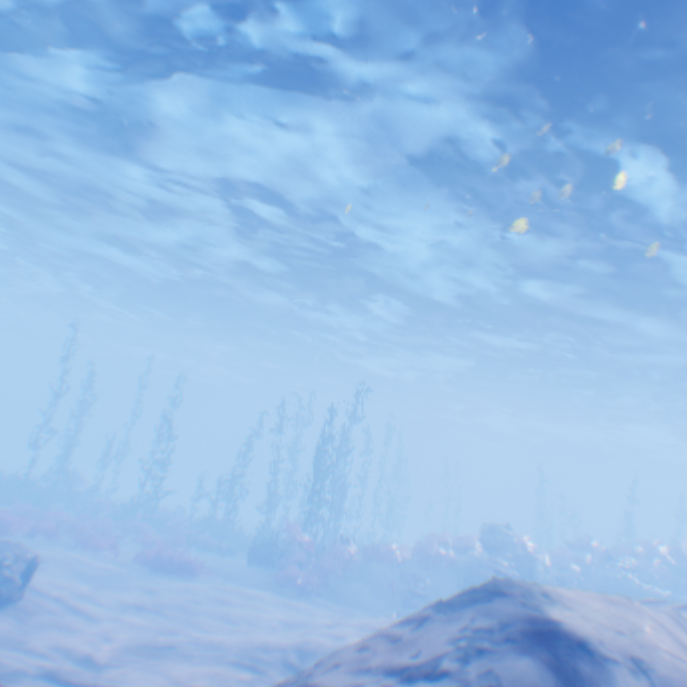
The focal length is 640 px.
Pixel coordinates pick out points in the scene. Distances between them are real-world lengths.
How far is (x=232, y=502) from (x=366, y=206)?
17799mm

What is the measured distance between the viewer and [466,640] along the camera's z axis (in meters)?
5.10

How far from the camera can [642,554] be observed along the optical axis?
30009 millimetres

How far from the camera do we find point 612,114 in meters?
13.7

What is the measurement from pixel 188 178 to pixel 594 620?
2042cm

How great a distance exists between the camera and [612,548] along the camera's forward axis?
31.2 metres

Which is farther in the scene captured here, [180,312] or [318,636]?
[180,312]

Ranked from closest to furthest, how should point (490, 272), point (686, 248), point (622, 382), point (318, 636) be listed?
point (318, 636), point (686, 248), point (490, 272), point (622, 382)

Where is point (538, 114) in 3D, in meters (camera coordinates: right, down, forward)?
(4.64, -5.48, 14.31)

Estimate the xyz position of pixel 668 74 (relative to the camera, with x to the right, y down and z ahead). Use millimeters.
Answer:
(6618, -5488, 12039)

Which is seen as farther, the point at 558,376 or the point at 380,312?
the point at 558,376

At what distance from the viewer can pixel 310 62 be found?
14.2 m

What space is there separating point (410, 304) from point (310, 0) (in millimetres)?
21287

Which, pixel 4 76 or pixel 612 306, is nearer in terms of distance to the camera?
pixel 4 76

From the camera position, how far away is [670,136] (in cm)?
1407

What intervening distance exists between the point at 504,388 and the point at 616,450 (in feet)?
91.9

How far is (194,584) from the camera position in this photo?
67.6ft

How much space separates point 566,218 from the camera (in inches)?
761

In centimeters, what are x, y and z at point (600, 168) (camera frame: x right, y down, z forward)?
(678, -467, 1607)

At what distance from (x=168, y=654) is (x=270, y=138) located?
1286cm

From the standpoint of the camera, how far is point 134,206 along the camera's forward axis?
2677 centimetres

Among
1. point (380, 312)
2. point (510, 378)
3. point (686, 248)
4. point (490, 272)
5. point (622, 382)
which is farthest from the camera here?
point (510, 378)

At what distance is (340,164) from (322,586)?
14.7 meters
